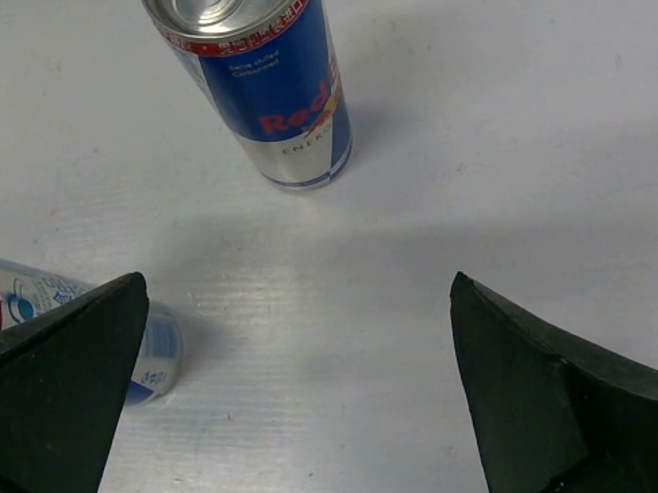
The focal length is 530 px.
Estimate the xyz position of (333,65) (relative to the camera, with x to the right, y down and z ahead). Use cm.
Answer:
(0.1, -6.7, 19.5)

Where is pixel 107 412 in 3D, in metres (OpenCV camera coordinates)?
(-0.052, 0.039, 0.123)

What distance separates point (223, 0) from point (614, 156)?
0.20 metres

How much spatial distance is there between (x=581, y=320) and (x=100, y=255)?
0.24m

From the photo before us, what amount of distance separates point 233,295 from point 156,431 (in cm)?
7.5

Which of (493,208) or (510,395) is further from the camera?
(493,208)

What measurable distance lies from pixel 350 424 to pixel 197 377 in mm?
77

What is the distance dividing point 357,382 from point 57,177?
0.20m

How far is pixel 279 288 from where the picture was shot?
0.865 feet

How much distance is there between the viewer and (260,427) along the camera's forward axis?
0.25 metres

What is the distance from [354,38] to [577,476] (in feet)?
0.85

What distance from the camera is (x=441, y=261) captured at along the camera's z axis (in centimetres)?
25.6

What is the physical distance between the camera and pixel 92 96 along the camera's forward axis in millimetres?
304

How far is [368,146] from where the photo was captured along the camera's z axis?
27.3 centimetres

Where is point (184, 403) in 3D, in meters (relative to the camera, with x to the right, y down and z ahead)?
(-0.070, 0.076, 0.258)

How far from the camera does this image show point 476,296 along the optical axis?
127mm

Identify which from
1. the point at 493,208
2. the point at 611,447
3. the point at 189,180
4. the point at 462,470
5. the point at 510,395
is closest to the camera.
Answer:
the point at 611,447

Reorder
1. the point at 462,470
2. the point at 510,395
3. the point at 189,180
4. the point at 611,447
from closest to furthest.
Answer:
the point at 611,447 → the point at 510,395 → the point at 462,470 → the point at 189,180

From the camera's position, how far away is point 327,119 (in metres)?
0.21

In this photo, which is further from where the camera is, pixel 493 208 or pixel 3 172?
pixel 3 172

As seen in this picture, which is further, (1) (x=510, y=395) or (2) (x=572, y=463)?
(1) (x=510, y=395)

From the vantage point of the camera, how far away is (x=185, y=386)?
0.851 feet

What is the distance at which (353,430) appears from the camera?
0.803ft
